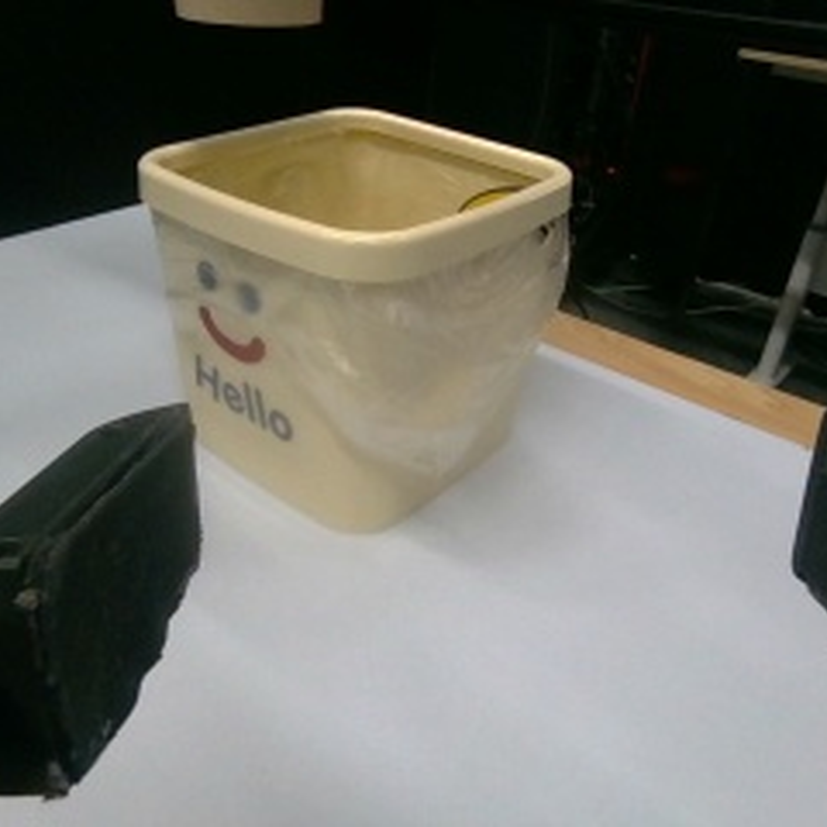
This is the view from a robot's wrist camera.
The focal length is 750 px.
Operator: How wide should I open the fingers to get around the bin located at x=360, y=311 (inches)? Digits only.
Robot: 7.6
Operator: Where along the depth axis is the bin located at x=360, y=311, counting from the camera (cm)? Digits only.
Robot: 28.4
